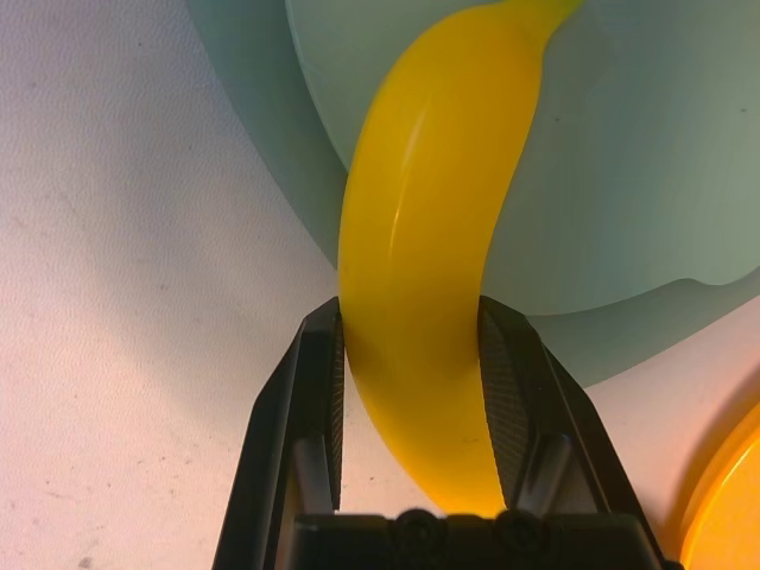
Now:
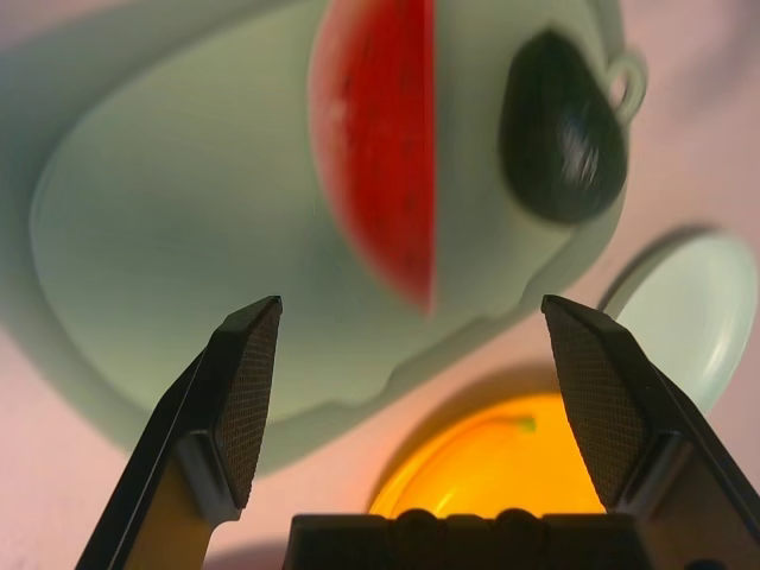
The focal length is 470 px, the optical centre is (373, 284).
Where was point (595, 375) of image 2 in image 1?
on the gripper
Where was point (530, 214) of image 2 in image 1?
out of view
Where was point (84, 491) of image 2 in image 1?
hidden
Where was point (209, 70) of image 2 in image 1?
out of view
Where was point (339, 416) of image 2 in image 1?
[709, 313]
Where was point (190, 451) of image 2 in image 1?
on the gripper
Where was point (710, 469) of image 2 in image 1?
on the gripper
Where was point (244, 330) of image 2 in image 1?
on the gripper
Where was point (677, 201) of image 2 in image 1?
out of view
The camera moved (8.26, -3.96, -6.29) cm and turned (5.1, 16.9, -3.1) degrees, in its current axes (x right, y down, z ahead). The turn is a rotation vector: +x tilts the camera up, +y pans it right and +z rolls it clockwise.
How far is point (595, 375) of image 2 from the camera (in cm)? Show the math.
Match in image 1: it moves with the camera, so can't triangulate
Depth by eye: about 9.9 cm
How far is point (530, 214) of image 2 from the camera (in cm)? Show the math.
Match in image 1: out of view, so can't triangulate
Depth by eye: about 24.5 cm
